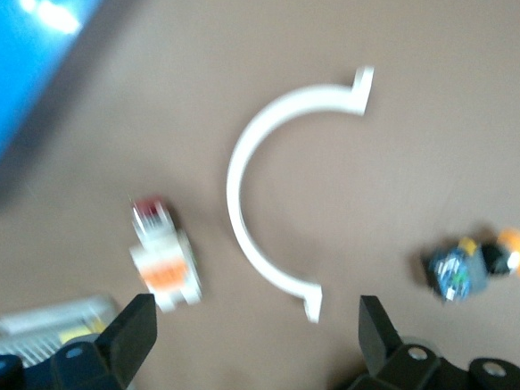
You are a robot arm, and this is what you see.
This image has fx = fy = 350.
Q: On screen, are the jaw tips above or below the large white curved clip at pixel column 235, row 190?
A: Below.
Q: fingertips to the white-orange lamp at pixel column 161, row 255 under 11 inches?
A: Yes.
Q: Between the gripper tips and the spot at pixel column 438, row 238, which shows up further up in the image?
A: The spot at pixel column 438, row 238.
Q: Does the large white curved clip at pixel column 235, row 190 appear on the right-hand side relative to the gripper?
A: No.
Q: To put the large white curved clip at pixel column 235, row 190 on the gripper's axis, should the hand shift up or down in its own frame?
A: up
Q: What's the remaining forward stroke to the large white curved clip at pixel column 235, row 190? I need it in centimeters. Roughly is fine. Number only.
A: 10
